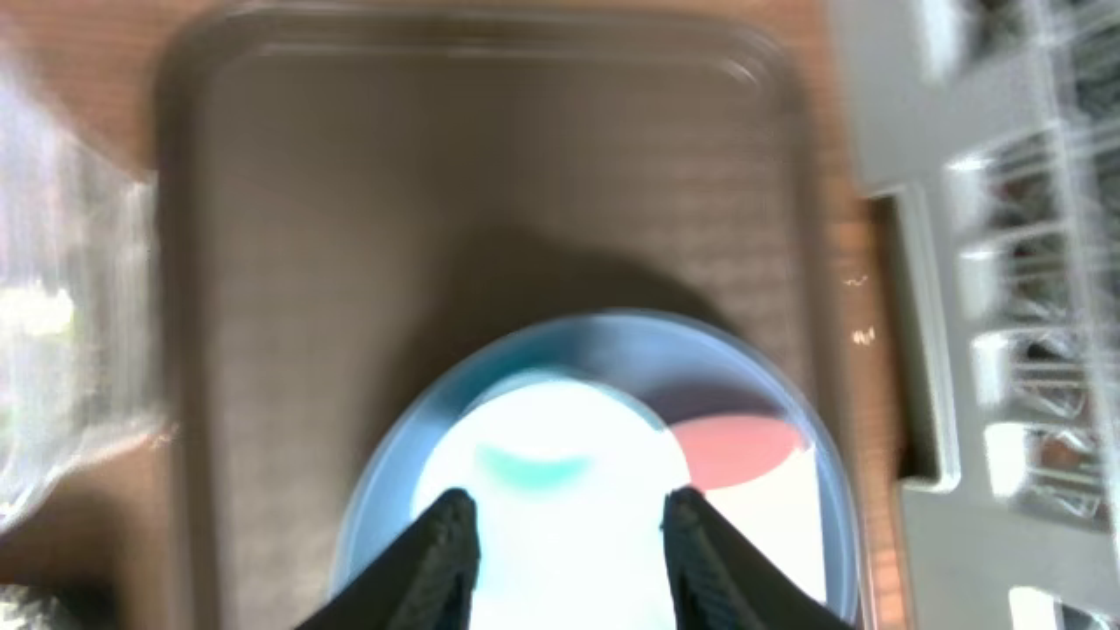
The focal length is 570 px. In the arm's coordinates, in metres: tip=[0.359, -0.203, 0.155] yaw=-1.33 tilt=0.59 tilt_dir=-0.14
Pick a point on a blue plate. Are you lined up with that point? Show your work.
Blue plate: at (658, 356)
Spot straight below the gripper: (471, 423)
Gap right in the picture: about 0.074 m
Gap up in the picture: about 0.030 m
Picture right, in the arm's axes = (cos(yaw), sin(yaw)) = (cos(-1.33), sin(-1.33)) = (0.238, -0.971)
Picture up, in the arm's axes = (-sin(yaw), cos(yaw)) = (0.971, 0.238)
Move = gap right * picture right + gap up * picture up = 0.074 * (0.238, -0.971) + 0.030 * (0.971, 0.238) = (0.047, -0.065) m
New position = tip + move = (0.359, -0.203) + (0.047, -0.065) = (0.406, -0.268) m
Distance to move = sqrt(0.047^2 + (-0.065)^2) = 0.080 m
Lined up (within 0.02 m)? 0.080 >= 0.02, so no
